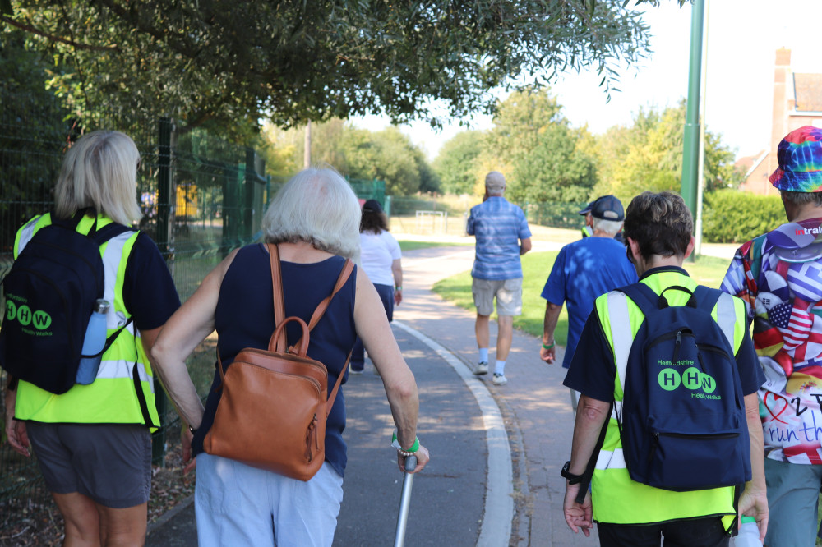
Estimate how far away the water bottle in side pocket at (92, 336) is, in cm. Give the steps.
Opposite edges: (104, 299), (84, 385)
Physical span ≈ 30.7 cm
Span in pixels = √((104 - 84)² + (385 - 299)²) = 88 px
Focal length ≈ 740 px
Distance from the camera = focal length · physical span / span in pixels = 740 · 30.7 / 88 = 258.2 cm
